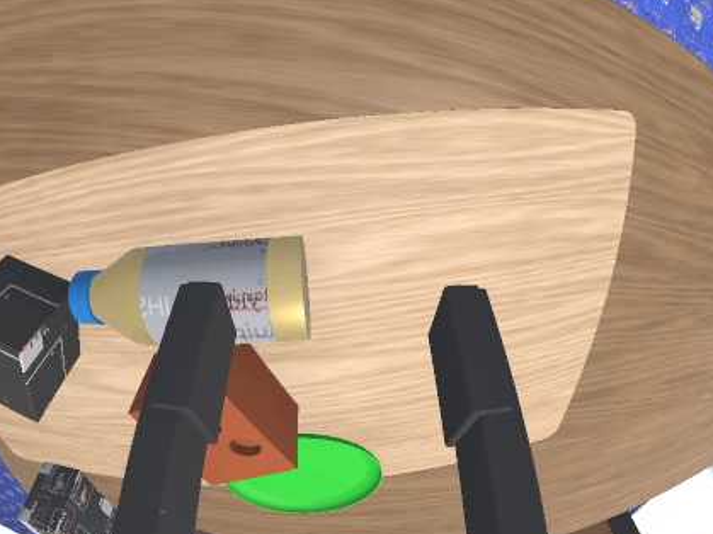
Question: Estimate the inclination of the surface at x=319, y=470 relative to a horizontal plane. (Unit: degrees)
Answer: Around 0 deg.

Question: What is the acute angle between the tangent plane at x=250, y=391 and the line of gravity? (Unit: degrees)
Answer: Around 0 deg.

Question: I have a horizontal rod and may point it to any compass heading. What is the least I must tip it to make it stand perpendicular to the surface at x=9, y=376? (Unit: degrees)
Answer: Around 90 deg.

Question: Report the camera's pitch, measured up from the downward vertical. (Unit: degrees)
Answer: Around 29 deg.

